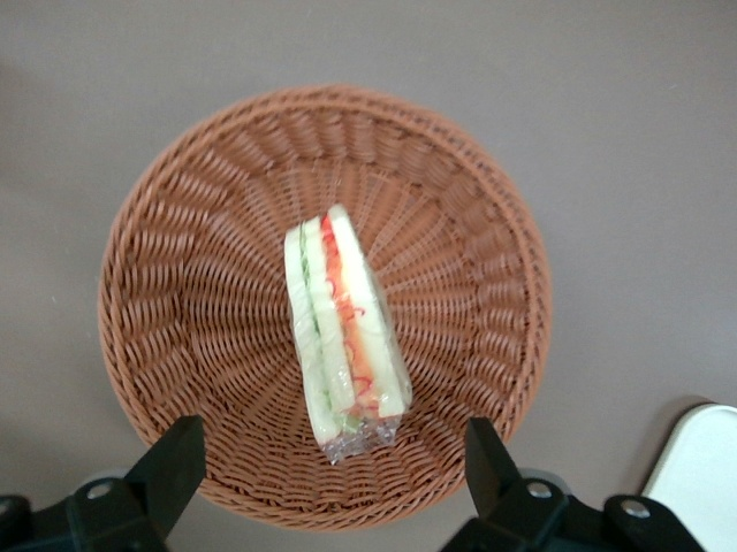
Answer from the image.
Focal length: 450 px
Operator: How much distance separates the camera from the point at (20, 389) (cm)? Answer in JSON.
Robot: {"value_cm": 33.8}
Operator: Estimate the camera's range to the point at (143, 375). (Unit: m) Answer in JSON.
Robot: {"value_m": 0.300}
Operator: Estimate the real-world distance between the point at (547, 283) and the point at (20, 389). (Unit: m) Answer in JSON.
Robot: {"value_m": 0.393}
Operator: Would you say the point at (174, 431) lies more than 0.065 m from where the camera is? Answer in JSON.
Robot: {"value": true}
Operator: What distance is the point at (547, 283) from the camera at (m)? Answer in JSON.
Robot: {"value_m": 0.287}
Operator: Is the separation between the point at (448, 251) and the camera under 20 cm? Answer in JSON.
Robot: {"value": false}
